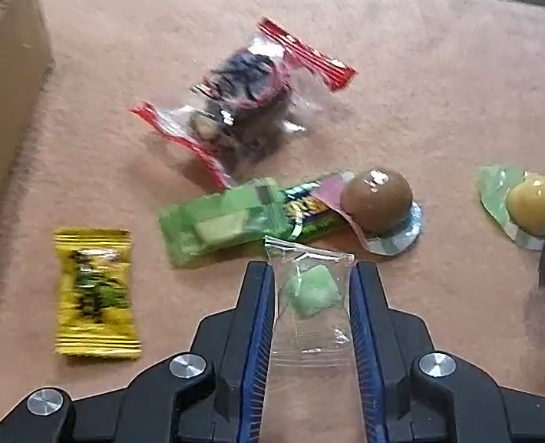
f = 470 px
What's the additional depth of the pink tabletop at pixel (x=473, y=74) compared with the green packet at pixel (x=219, y=229)? Reply in plain English.

3.0in more distance.

Is it more than 13in from the camera to the yellow packet at pixel (x=95, y=295)? Answer yes or no.

No

Tell me the distance between the yellow packet at pixel (x=95, y=295) and the brown ball candy at pixel (x=381, y=195). Reply in plain English.

They're about 4.4in apart.

Range to the yellow ball candy at pixel (x=536, y=200)? Reply in plain English.

I'd say 7.3in.

I'd like the distance from the camera to the brown ball candy at pixel (x=381, y=195). Reply in plain English.

About 6.9in.

what is distance between the pink tabletop at pixel (x=473, y=74) and the green packet at pixel (x=219, y=229)
Reply in plain English.

About 7.1in, straight-line.

